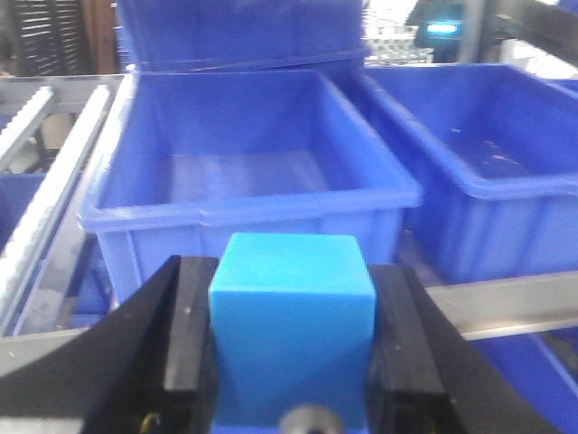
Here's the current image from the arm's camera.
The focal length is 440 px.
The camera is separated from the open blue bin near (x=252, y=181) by 829 millimetres.
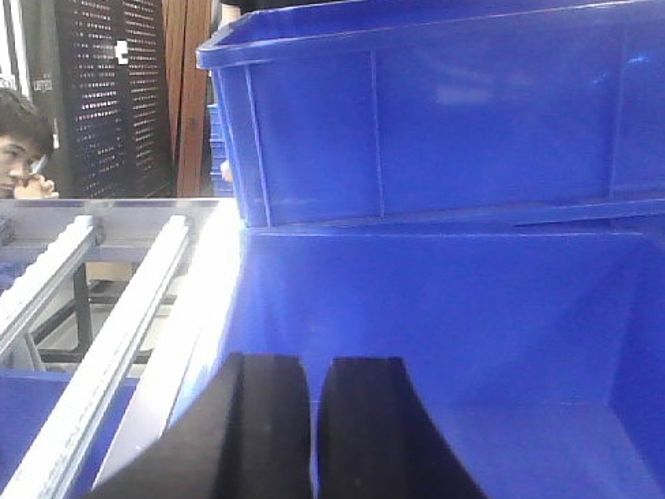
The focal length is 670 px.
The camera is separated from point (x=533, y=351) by 604 millimetres.
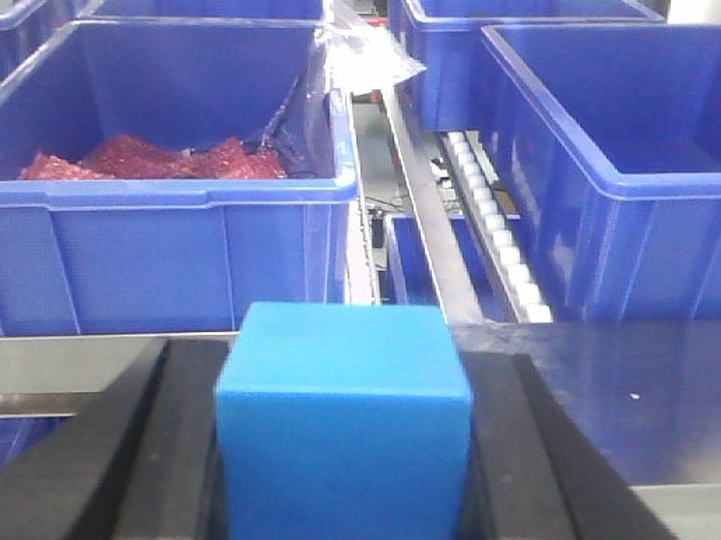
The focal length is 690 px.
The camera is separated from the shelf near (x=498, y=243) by 797 millimetres.
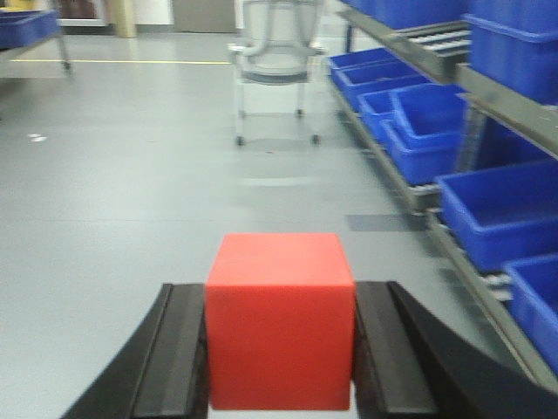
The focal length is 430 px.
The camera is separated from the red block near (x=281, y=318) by 101 millimetres.
